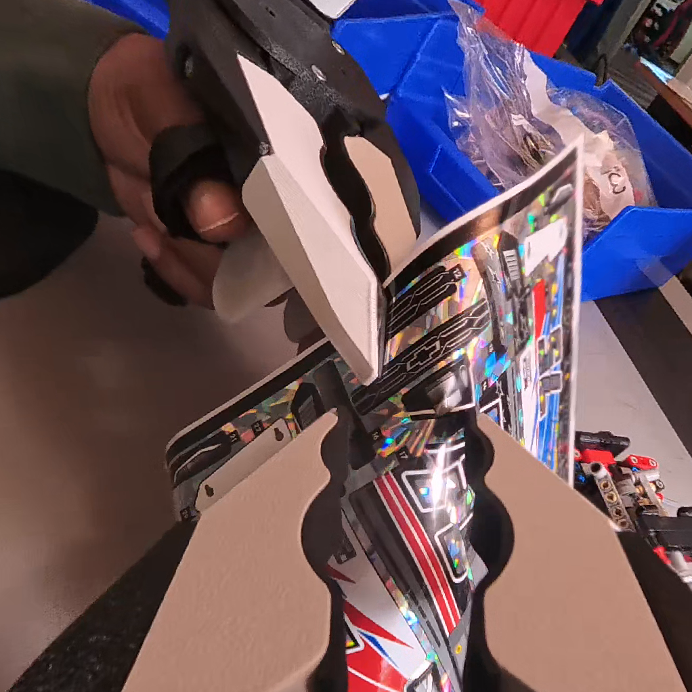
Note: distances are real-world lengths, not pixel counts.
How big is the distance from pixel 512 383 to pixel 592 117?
0.479 m

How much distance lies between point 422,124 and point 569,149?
0.316 meters

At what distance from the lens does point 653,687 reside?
0.056 metres

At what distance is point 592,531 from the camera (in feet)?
0.273

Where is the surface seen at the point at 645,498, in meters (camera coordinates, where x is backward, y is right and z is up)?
(-0.272, 0.165, -0.084)

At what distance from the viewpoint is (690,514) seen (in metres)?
0.248

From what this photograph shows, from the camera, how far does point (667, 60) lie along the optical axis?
4819mm

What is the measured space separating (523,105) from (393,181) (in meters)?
0.347

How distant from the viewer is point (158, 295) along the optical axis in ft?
0.946

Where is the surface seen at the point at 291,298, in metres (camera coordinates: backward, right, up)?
(-0.217, -0.019, 0.014)

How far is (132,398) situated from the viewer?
0.241 m

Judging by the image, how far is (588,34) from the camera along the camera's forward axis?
10.942ft

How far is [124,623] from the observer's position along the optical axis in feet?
0.240

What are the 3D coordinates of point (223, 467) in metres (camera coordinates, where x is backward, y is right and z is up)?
(-0.169, -0.037, -0.039)

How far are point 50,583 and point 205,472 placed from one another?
0.064 metres

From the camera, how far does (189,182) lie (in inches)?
7.33
